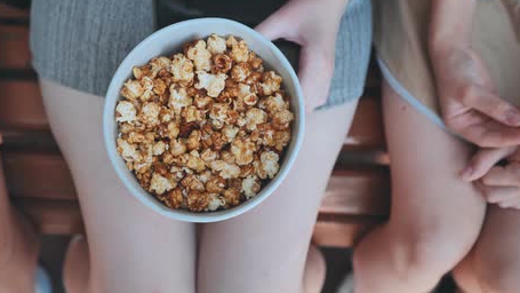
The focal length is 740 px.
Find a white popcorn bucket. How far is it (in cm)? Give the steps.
Position in the image: (174, 46)
Opposite edges: (144, 204), (249, 28)
Span in the image = sqrt((249 - 144)**2 + (204 - 28)**2) = 205 px
Actual span ~ 18.5 cm
Depth = focal length * actual span / span in the image = 740 * 18.5 / 205 = 66.8 cm
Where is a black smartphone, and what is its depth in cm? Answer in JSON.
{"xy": [228, 1], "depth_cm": 71.5}
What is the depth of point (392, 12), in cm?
84.2
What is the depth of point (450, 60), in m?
0.79
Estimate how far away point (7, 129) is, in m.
0.96
